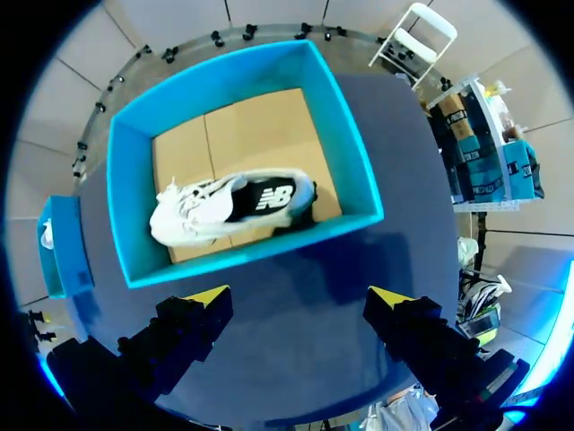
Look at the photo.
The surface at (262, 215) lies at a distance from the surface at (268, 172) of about 3 inches.
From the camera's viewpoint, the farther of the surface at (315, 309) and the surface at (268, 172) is the surface at (315, 309).
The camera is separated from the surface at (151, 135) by 11 inches.
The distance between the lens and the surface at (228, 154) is 13 inches.
